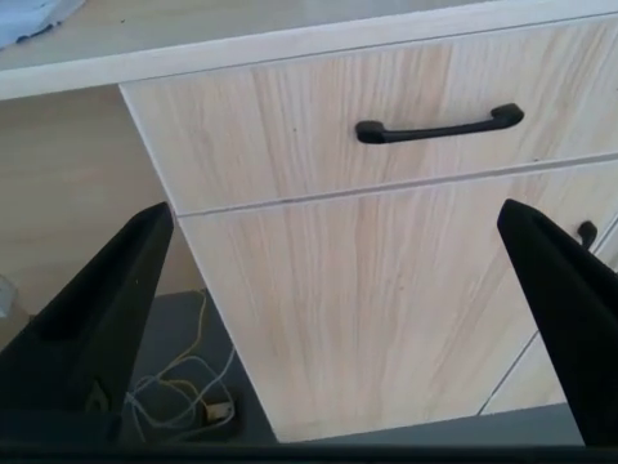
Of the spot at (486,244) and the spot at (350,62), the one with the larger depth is the spot at (486,244).
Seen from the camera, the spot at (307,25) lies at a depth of two hundred eighty-one millimetres.
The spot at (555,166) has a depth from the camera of four hundred twenty-nine millimetres.
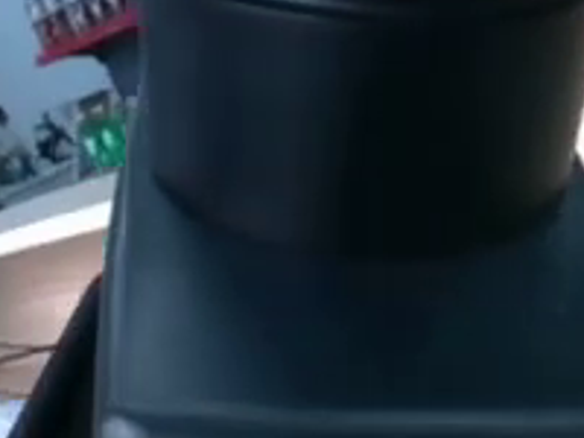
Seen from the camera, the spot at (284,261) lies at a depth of sixty-five millimetres.
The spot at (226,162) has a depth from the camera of sixty-five millimetres.
